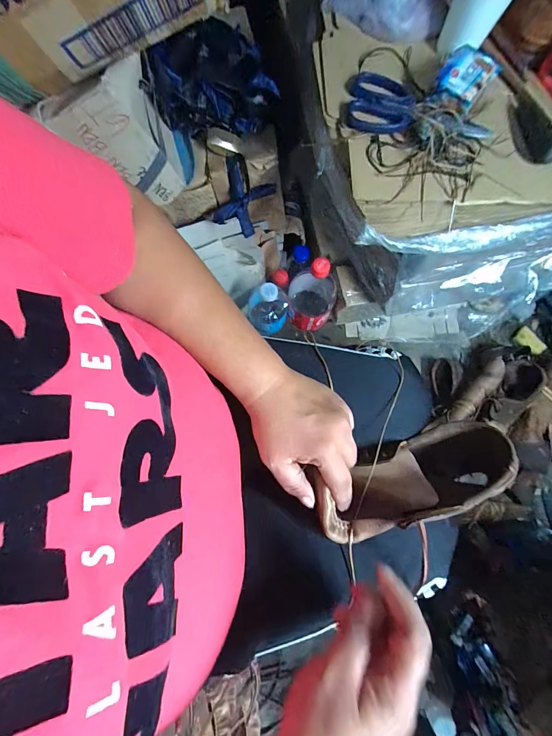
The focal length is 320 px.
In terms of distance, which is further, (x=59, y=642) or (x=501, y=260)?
(x=501, y=260)

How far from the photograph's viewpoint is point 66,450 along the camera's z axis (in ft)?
0.46

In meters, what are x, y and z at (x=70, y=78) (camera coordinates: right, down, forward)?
(-0.227, -0.319, 0.358)

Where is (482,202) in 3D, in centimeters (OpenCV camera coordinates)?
(24.7, -19.8, 38.9)

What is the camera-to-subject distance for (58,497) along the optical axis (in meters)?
0.14

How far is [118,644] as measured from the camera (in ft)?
0.45

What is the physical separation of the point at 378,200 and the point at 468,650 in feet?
2.60

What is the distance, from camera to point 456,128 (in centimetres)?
38.8

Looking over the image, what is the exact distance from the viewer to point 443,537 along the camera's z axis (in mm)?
318

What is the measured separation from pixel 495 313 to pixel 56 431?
96.3 centimetres

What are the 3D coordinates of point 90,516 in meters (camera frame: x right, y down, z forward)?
(-0.081, 0.065, 0.142)

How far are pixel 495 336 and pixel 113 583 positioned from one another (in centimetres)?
95.7

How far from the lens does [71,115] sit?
1.164 feet

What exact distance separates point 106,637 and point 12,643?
0.110ft

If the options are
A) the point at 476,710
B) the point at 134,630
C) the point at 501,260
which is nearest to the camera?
the point at 134,630

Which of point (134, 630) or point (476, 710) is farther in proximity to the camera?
point (476, 710)

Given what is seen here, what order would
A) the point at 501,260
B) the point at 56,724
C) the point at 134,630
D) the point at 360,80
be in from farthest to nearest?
1. the point at 501,260
2. the point at 360,80
3. the point at 134,630
4. the point at 56,724

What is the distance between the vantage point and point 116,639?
0.14 m

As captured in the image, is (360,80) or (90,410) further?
(360,80)

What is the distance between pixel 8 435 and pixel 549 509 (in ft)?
3.21

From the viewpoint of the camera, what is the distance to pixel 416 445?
0.37m

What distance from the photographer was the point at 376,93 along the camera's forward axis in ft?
1.30

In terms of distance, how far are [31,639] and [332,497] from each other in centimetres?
22.6
